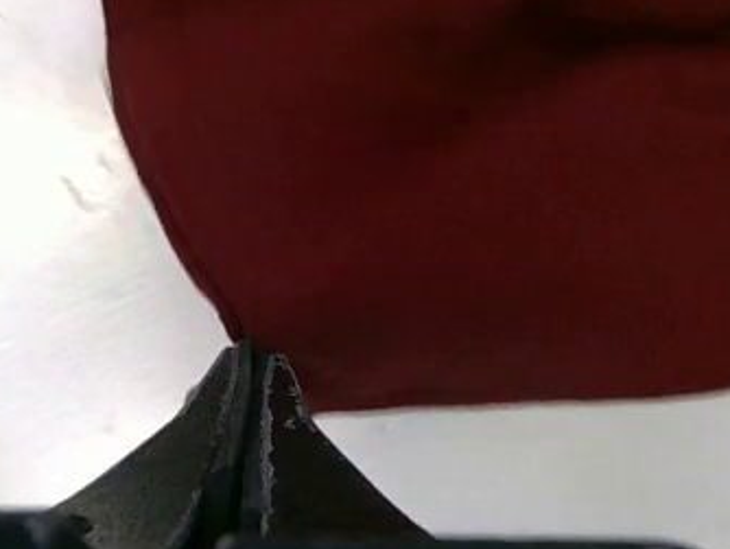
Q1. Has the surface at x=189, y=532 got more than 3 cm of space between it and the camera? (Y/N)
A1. Y

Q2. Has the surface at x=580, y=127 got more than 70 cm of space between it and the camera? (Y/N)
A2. N

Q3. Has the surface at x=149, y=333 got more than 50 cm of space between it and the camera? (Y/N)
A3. N

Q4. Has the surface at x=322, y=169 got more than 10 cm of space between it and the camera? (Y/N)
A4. Y

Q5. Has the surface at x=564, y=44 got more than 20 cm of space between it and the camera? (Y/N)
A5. Y

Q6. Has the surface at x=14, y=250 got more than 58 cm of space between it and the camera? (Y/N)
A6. N

